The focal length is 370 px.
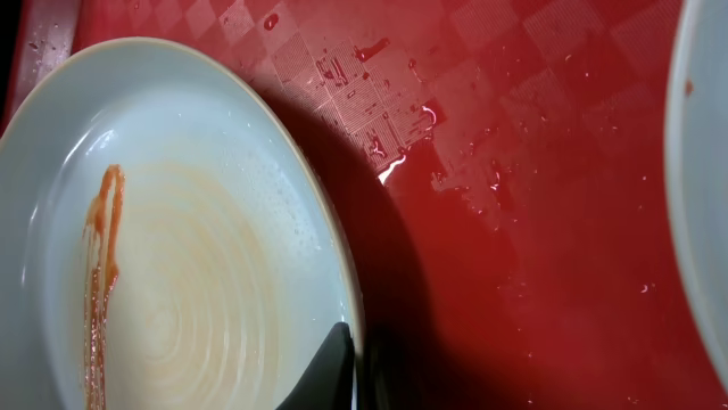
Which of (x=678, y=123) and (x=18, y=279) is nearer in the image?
(x=678, y=123)

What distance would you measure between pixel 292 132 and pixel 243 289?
0.050m

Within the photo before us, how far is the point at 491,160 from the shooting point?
0.289 feet

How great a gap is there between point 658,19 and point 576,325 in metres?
0.066

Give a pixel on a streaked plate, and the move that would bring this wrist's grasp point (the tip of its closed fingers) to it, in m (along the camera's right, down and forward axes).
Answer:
(171,262), offset (-0.064, -0.015, 0.030)

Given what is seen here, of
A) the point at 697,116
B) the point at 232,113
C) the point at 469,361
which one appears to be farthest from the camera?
the point at 232,113

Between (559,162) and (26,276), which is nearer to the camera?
(559,162)

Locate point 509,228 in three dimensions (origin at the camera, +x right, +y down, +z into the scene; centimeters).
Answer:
(3.5, 0.6, 8.6)

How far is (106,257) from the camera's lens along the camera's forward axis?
141mm

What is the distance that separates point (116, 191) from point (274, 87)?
76 millimetres

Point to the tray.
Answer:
[513, 171]

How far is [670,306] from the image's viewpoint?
0.241 ft

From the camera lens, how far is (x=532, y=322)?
0.274ft

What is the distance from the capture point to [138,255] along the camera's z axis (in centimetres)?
13.3

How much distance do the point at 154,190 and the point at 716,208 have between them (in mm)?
150

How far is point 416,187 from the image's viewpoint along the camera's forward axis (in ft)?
0.314

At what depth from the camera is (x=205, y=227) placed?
0.387ft

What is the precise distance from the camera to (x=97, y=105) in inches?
5.40

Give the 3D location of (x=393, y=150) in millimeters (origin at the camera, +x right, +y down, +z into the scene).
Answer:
(9, -14, 99)
